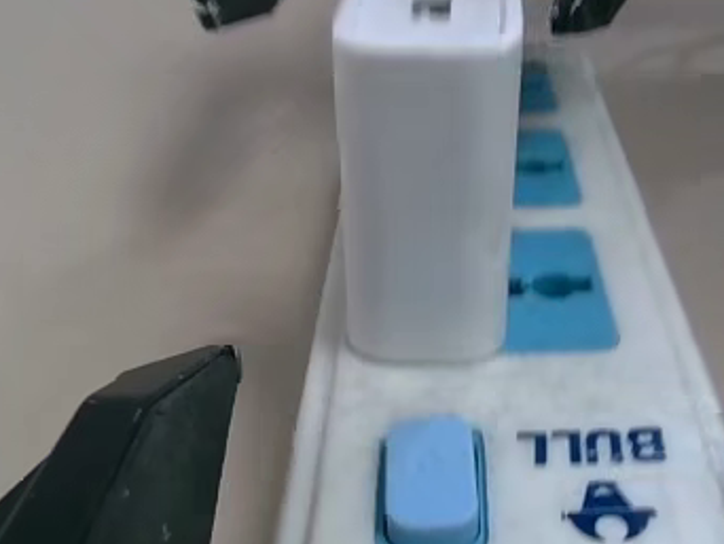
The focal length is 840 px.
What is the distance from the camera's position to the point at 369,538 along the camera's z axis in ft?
0.339

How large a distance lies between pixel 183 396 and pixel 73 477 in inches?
0.70

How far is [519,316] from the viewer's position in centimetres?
13.6

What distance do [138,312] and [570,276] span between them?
0.312ft

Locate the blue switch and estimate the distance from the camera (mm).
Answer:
(432, 487), 105 mm

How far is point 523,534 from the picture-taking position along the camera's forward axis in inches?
4.01

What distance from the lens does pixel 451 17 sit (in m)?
0.109

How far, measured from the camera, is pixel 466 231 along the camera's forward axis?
0.378ft

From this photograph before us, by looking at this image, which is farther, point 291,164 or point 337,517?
point 291,164

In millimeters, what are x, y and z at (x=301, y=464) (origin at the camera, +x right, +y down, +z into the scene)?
(-8, 26, 115)

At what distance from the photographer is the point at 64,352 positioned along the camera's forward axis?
6.91 inches

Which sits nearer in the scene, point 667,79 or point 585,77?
point 585,77

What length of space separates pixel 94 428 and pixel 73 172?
17.5 cm

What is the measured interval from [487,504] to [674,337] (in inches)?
1.81

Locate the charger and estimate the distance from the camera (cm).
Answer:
(426, 161), 11.0 cm

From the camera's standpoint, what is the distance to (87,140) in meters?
0.251

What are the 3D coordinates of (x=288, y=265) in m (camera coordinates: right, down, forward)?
(-0.017, -0.001, 0.201)

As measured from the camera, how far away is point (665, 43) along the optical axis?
0.295 m

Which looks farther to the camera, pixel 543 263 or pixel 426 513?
pixel 543 263
